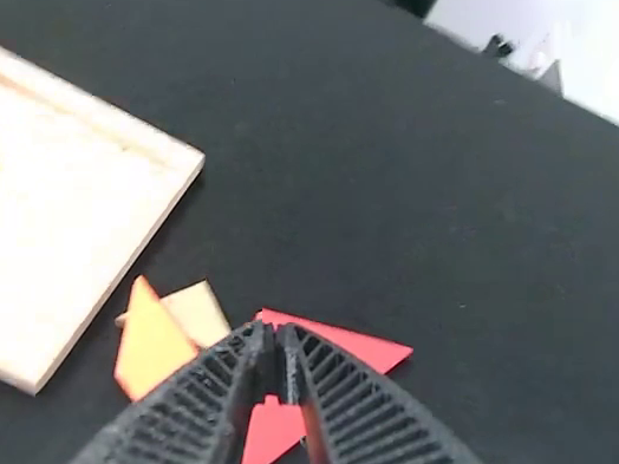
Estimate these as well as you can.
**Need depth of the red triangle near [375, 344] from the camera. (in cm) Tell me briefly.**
It's 21.9 cm away.

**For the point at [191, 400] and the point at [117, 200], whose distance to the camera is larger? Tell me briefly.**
The point at [117, 200] is further.

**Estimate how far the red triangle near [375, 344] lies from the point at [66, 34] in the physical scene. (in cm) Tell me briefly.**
About 20.1 cm apart.

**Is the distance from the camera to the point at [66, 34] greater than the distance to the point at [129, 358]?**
yes

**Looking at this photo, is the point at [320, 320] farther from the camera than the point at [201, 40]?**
no

